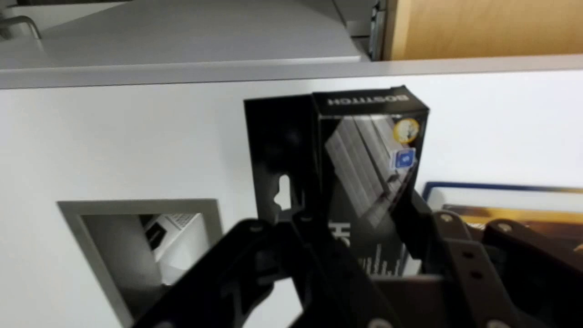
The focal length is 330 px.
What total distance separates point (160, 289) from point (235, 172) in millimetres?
318

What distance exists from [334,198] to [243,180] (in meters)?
0.186

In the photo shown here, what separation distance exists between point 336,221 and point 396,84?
0.521 ft

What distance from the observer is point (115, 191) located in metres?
0.327

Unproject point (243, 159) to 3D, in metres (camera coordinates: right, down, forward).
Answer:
(-0.046, -0.006, 0.303)

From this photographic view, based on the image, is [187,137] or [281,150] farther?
[187,137]

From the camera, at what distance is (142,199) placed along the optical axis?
331 millimetres

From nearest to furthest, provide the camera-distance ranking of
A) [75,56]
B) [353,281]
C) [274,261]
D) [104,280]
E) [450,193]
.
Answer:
1. [353,281]
2. [274,261]
3. [450,193]
4. [75,56]
5. [104,280]

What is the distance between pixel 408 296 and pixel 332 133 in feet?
0.211

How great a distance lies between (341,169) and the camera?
0.447 feet

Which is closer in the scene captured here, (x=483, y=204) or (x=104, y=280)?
(x=483, y=204)

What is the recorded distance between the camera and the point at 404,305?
8.6 cm

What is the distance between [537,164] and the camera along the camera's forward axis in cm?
30.2

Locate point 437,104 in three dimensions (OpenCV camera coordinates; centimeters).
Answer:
(11.6, -5.0, 27.2)

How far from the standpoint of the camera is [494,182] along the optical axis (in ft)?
1.027

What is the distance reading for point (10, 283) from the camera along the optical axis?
16.17 inches

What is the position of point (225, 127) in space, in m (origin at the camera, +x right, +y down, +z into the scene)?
(-0.059, -0.033, 0.286)

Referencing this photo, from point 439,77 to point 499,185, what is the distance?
5.01 inches

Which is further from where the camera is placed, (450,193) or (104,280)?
(104,280)

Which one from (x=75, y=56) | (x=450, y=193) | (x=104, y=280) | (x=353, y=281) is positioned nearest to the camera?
(x=353, y=281)

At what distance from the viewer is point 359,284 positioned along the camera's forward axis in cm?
8.4

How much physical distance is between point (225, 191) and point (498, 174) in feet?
0.839

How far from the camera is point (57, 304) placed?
1.422ft
